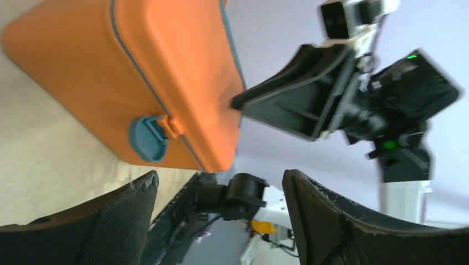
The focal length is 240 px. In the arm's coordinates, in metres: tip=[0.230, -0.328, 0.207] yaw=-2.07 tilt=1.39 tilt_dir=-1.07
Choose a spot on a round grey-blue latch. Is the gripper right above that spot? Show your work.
Round grey-blue latch: at (147, 138)
Going straight down, the gripper lands at: (14, 172)
Error right in the picture ≈ 0.038 m
Error up in the picture ≈ 0.031 m
Picture right, in the arm's axes = (cos(yaw), sin(yaw)) = (cos(-2.07), sin(-2.07)) = (-0.479, -0.878)
Picture up, in the arm's axes = (-sin(yaw), cos(yaw)) = (0.878, -0.479)
Move = error right × picture right + error up × picture up = 0.038 × (-0.479, -0.878) + 0.031 × (0.878, -0.479) = (0.009, -0.048) m
Goal = tip + move = (0.230, -0.328) + (0.009, -0.048) = (0.239, -0.376) m
Length of the move = √(0.009² + (-0.048)²) = 0.049 m
Lined up (within 0.02 m)? 0.049 ≥ 0.02, so no
